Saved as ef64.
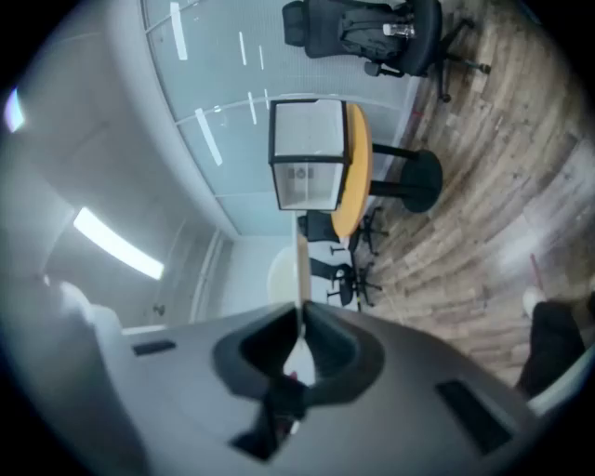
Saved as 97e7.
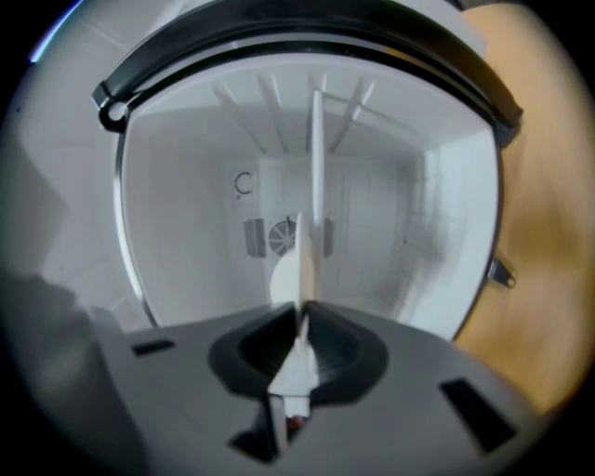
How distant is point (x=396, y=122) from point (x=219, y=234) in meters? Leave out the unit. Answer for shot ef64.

3.22

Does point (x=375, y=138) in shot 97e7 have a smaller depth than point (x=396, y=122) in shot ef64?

Yes.

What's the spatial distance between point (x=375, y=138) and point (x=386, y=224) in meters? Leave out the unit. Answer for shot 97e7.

0.18

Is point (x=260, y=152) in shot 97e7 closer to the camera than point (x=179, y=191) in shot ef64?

Yes.

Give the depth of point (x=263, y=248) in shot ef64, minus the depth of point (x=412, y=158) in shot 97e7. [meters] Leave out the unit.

2.46

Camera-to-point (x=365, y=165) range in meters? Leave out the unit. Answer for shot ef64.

0.55

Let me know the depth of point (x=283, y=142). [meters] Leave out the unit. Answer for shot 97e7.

0.19

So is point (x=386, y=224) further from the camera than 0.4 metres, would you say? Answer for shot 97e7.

No.

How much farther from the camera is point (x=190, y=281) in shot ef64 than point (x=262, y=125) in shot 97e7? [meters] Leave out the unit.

2.07

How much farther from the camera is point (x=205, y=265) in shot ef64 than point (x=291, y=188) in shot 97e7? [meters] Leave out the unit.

1.85

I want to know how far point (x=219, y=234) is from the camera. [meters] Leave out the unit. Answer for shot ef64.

2.62

